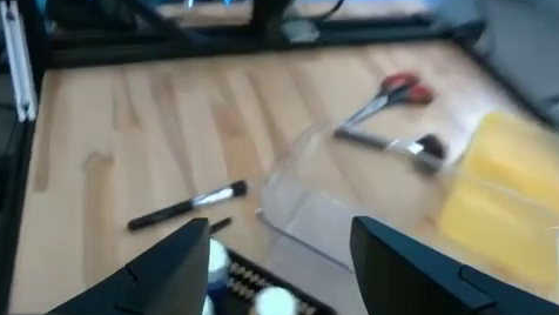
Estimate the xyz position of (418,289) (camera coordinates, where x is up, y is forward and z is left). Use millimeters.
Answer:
(-25, 73, -26)

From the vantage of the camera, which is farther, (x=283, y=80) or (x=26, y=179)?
(x=283, y=80)

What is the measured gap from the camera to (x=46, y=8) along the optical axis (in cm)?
61.3

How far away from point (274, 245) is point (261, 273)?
8.0 centimetres

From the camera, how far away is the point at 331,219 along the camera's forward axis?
0.439 meters

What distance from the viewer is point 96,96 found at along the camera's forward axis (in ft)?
1.746

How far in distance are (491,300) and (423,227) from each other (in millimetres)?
412

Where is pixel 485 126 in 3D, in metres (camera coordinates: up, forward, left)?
(0.039, 0.507, -0.262)

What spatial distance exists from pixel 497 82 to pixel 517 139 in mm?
210

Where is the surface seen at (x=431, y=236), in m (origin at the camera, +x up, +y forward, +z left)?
(-0.090, 0.441, -0.171)

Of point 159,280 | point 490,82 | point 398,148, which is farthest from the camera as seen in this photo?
point 490,82

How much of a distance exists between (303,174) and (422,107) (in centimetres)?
24.8

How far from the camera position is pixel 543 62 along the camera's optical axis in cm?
248.9

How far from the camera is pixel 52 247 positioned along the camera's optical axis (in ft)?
1.203

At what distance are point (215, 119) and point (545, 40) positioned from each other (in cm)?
296.1

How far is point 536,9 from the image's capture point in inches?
119.36

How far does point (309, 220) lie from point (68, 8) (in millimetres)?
526

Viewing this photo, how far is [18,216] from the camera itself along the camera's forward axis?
0.384 m

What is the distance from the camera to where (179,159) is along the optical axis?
471mm

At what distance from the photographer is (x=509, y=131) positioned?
51.2 cm

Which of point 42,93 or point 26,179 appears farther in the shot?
point 42,93

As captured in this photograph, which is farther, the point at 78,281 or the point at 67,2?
the point at 67,2

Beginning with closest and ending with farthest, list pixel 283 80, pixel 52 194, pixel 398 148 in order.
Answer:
pixel 52 194 < pixel 398 148 < pixel 283 80
